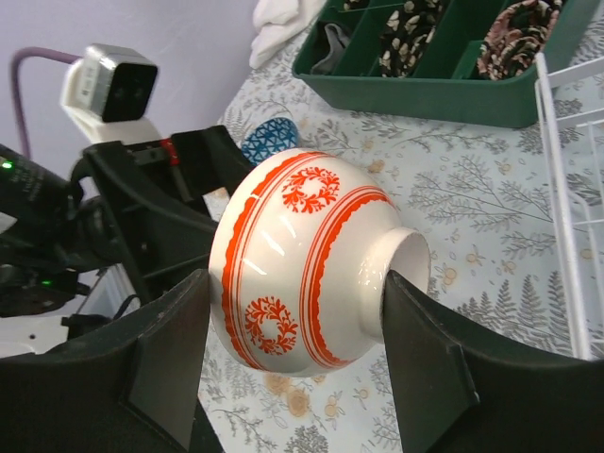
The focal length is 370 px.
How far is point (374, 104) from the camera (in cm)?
45.5
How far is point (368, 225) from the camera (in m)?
0.15
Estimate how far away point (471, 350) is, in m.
0.07
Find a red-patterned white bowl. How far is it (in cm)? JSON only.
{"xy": [309, 240], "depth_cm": 13.5}
